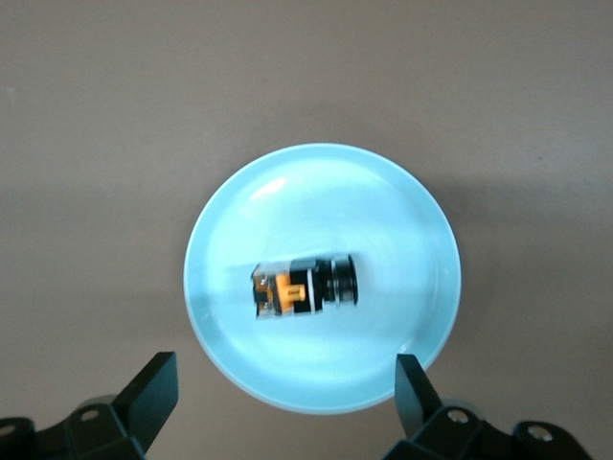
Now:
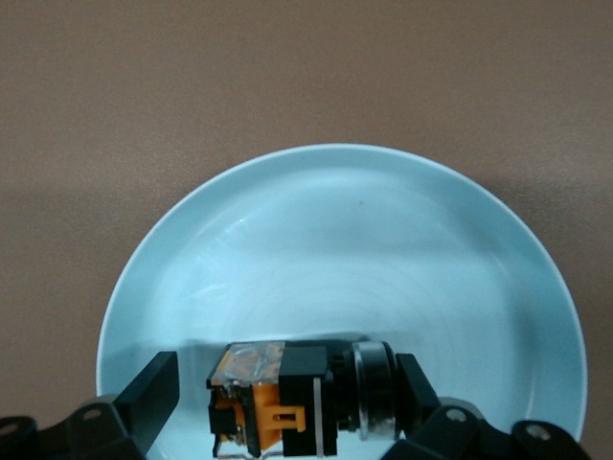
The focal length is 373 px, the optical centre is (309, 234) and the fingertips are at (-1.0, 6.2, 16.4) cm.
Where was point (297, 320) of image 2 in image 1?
[298, 246]
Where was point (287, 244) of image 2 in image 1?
[292, 202]
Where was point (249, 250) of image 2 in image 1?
[270, 206]
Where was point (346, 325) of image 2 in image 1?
[326, 248]
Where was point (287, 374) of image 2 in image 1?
[293, 269]
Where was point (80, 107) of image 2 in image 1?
[168, 119]
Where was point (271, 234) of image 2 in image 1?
[283, 196]
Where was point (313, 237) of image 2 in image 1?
[308, 198]
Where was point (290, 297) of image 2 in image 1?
[294, 233]
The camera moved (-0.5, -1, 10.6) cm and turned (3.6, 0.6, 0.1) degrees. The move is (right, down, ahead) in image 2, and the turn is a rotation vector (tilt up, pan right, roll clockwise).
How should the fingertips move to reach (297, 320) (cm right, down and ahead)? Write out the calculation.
Match in image 1: (298, 246)
Lens distortion: small
Without the rotation = (298, 246) rotated by (-3.6, -0.6, -0.1) degrees = (294, 270)
Shift in y = 270 - 320 = -50 px
Pixels from centre = 270 - 234 = 36 px
Depth = (focal length · move down - pixels from centre · move ahead) / shift = (373 · (-1) - 36 · 10.6) / (-50) = (-373 - 381.6) / (-50) = -754.6 / (-50) = 15.1 cm
Right of the camera = (x - centre x) · depth / focal length = (297 - 309) · 15.1 / 373 = -0.5 cm
Down from the camera = (y - centre y) · depth / focal length = (320 - 234) · 15.1 / 373 = 3.5 cm
From the fingertips = (right, down, depth) - fingertips = (-0.5, 3.5, 15.1) - (-1.0, 6.2, 16.4) = (0.5, -2.7, -1.3) cm
Between the fingers? no
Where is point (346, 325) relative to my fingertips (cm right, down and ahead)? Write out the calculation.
Match in image 1: (326, 248)
Lens distortion: small
Without the rotation = (326, 248) rotated by (-3.6, -0.6, -0.1) degrees = (322, 272)
Shift in y = 272 - 325 = -53 px
Pixels from centre = 272 - 234 = 38 px
Depth = (focal length · move down - pixels from centre · move ahead) / shift = (373 · (-1) - 38 · 10.6) / (-53) = (-373 - 402.8) / (-53) = -775.8 / (-53) = 14.6 cm
Right of the camera = (x - centre x) · depth / focal length = (346 - 309) · 14.6 / 373 = 1.4 cm
Down from the camera = (y - centre y) · depth / focal length = (325 - 234) · 14.6 / 373 = 3.6 cm
From the fingertips = (right, down, depth) - fingertips = (1.4, 3.6, 14.6) - (-1.0, 6.2, 16.4) = (2.4, -2.6, -1.8) cm
Between the fingers? no
